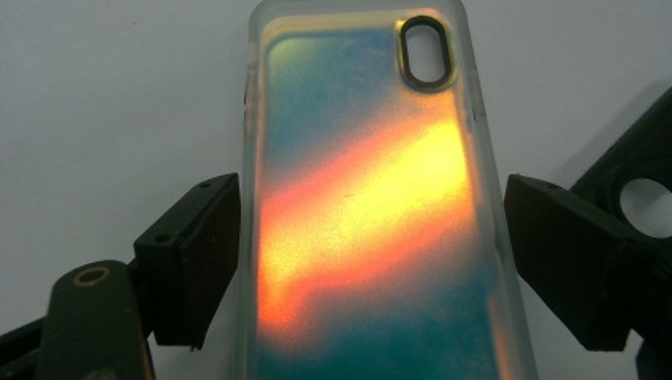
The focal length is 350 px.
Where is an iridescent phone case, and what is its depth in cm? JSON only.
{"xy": [373, 222], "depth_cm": 8.8}
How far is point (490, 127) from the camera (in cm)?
11.8
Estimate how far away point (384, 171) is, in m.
0.092
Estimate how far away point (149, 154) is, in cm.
11.6
